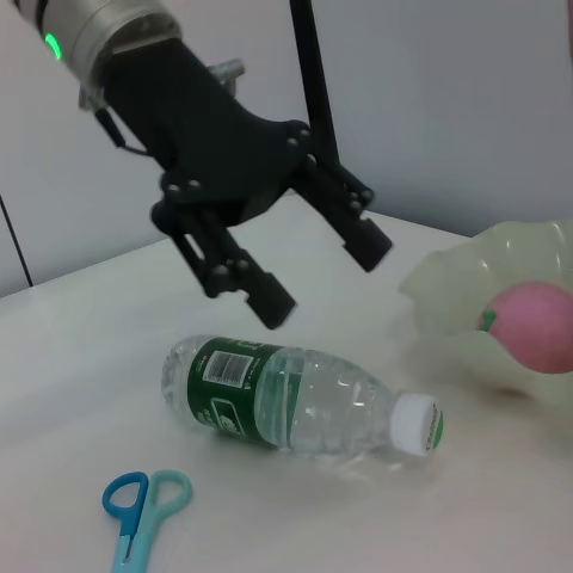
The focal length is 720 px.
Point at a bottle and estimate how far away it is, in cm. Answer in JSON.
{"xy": [301, 400], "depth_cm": 40.8}
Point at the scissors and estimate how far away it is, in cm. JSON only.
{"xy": [141, 519], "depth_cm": 40.6}
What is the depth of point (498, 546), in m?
0.338
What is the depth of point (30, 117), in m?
0.797
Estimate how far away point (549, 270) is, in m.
0.522
